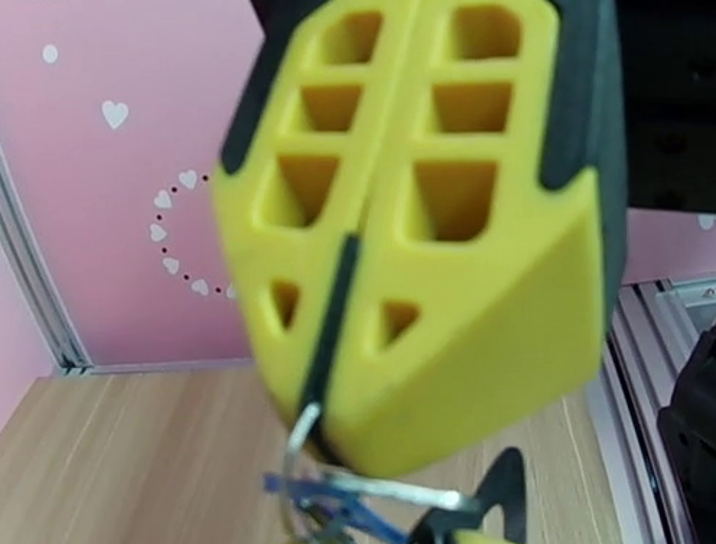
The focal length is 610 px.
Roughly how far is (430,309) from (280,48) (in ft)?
0.161

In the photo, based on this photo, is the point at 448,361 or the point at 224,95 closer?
the point at 448,361

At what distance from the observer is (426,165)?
68mm

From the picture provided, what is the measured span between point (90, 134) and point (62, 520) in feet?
1.449

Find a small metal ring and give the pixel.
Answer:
[305, 427]

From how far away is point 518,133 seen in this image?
0.211 feet

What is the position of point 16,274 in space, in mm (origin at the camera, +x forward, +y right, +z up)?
(750, -483, -7)

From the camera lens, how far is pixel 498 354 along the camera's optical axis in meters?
0.065

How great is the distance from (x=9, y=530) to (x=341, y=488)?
628 mm

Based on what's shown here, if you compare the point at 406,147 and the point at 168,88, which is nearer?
the point at 406,147

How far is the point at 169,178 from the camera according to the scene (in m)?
0.684

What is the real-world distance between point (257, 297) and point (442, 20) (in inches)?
1.69

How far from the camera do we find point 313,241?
7.0 cm

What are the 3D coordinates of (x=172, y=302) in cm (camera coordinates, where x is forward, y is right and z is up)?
(77.2, -24.4, -4.0)

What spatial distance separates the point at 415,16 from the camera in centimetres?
7.7

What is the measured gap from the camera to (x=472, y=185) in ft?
0.222

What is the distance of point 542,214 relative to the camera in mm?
60
